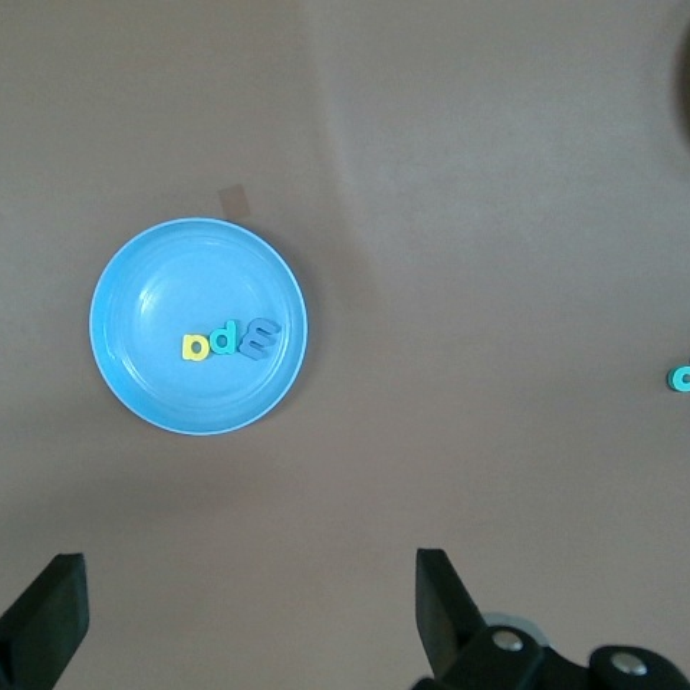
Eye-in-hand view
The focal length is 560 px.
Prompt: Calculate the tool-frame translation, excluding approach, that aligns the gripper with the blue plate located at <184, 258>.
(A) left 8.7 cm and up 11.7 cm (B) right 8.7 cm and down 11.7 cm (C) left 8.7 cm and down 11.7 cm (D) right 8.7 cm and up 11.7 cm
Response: (A)

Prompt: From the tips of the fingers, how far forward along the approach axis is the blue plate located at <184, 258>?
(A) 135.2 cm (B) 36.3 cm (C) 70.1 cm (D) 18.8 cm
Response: (B)

